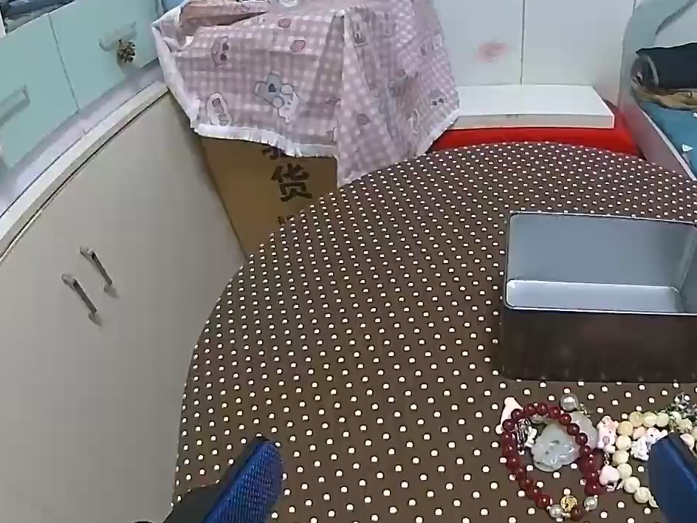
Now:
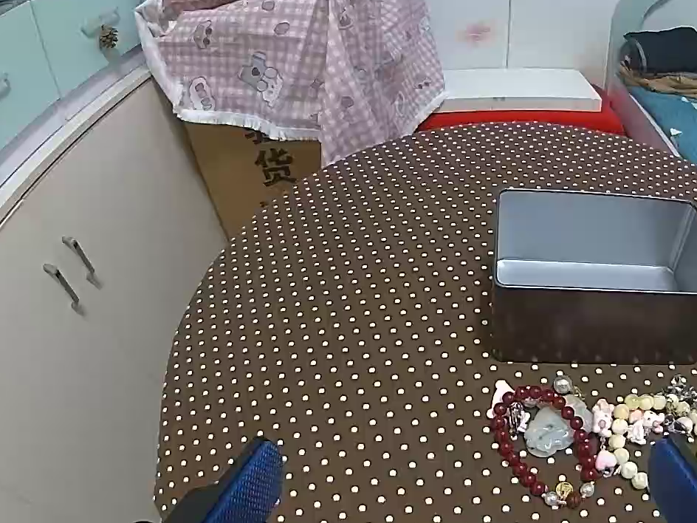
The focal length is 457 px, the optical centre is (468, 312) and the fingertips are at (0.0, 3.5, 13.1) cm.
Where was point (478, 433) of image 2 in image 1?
[487, 447]
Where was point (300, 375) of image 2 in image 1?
[317, 390]
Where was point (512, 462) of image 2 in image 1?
[519, 476]
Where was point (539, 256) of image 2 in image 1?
[548, 277]
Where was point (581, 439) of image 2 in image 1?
[586, 454]
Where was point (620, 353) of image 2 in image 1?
[625, 372]
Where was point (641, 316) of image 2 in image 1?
[642, 337]
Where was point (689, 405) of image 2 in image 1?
[692, 422]
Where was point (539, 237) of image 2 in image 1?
[548, 258]
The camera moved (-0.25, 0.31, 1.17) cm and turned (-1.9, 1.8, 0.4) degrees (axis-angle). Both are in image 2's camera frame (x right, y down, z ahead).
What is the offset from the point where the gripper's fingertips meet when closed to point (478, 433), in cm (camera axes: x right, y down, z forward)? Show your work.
Same point in image 1: (487, 447)
Lens distortion: small
Corrected for the turn = (487, 447) rotated by (1.9, -1.8, -0.4) degrees = (473, 430)
Parallax in x = 473 - 478 = -5 px, too small to triangulate
Depth by eye ≈ 26.2 cm
Right of the camera ≈ 0.6 cm
Down from the camera ≈ 7.1 cm
Offset = (right, down, depth) - fingertips = (0.6, 7.1, 26.2) - (0.0, 3.5, 13.1) = (0.6, 3.6, 13.1) cm
If I closed now, would that point be between the fingertips? no
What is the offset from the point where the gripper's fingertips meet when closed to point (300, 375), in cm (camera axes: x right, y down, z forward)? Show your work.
Same point in image 1: (317, 390)
Lens distortion: small
Corrected for the turn = (317, 390) rotated by (1.9, -1.8, -0.4) degrees = (302, 376)
Parallax in x = 302 - 300 = 2 px, too small to triangulate
Depth by eye ≈ 29.0 cm
Right of the camera ≈ -11.3 cm
Down from the camera ≈ 4.2 cm
Offset = (right, down, depth) - fingertips = (-11.3, 4.2, 29.0) - (0.0, 3.5, 13.1) = (-11.3, 0.7, 15.9) cm
If I closed now, would that point be between the fingertips? no
